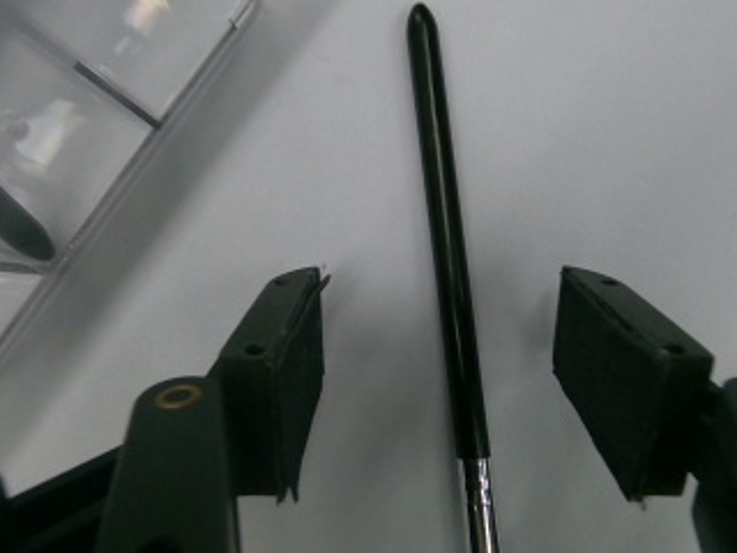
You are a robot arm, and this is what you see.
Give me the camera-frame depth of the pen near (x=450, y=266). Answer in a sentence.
The photo places the pen near (x=450, y=266) at a depth of 4.4 inches.

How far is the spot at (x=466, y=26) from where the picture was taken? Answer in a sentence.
Seen from the camera, the spot at (x=466, y=26) lies at a depth of 4.6 inches.

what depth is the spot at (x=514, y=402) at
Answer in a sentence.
The spot at (x=514, y=402) has a depth from the camera of 4.4 inches.

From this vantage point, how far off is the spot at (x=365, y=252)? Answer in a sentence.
Looking through the camera, the spot at (x=365, y=252) is about 4.6 inches away.

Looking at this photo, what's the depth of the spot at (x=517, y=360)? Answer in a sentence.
Seen from the camera, the spot at (x=517, y=360) lies at a depth of 4.4 inches.

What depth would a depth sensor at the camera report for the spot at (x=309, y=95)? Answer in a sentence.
Measured from the camera, the spot at (x=309, y=95) is 4.7 inches away.

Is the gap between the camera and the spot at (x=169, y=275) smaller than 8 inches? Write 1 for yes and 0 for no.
1

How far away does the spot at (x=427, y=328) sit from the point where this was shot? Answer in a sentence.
The spot at (x=427, y=328) lies at roughly 4.5 inches from the camera.

